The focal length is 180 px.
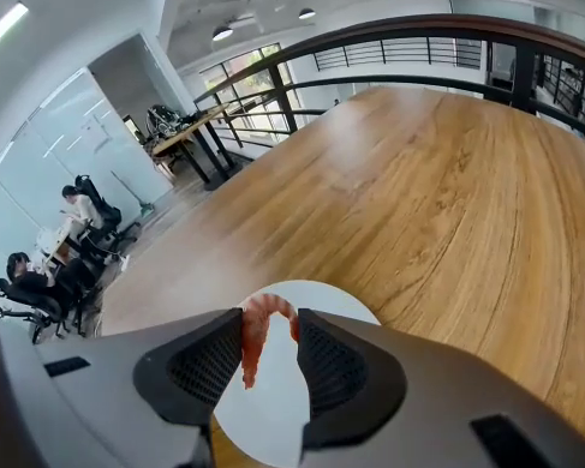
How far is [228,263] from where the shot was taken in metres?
0.209

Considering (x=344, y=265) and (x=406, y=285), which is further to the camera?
(x=344, y=265)

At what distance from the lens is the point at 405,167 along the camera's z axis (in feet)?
0.691

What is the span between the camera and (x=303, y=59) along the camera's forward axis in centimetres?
471.2

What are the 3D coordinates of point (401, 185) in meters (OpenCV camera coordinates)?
(0.129, -0.055, 0.196)

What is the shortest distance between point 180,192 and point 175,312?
2.520m

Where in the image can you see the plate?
(267,433)

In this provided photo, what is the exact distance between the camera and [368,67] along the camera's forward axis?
4.002 metres

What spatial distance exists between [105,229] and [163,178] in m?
1.133

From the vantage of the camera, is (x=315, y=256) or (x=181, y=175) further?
(x=181, y=175)

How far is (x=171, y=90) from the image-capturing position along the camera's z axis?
1.725 meters

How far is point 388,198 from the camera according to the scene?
0.630 ft

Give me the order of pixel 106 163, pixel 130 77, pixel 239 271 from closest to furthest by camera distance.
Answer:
pixel 239 271 → pixel 106 163 → pixel 130 77

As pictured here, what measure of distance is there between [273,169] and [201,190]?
2.042 metres

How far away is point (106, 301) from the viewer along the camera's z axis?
237 millimetres

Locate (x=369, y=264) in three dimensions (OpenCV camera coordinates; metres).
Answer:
(0.068, 0.027, 0.157)

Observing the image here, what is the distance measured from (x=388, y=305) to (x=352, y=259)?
5.0 cm

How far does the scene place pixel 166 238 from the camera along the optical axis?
0.296m
